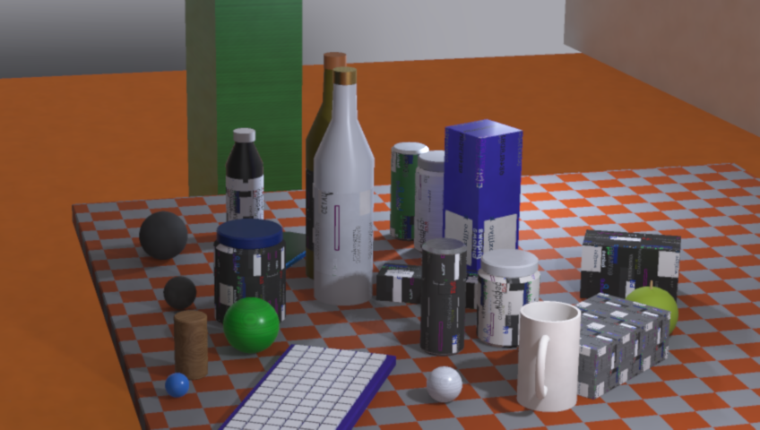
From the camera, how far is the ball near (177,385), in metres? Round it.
Looking through the camera, the ball near (177,385) is about 2.0 meters away.

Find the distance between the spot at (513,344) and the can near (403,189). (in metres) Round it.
As the crow flies, the spot at (513,344) to the can near (403,189) is 0.4 meters.

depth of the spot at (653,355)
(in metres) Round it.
The spot at (653,355) has a depth from the camera of 2.1 meters.

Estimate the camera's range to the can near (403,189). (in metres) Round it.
The camera sees the can near (403,189) at a depth of 2.5 meters.

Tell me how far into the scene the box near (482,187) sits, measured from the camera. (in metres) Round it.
From the viewpoint of this photo, the box near (482,187) is 2.3 meters away.

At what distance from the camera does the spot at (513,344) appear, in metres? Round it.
The distance from the camera to the spot at (513,344) comes out to 2.1 meters.

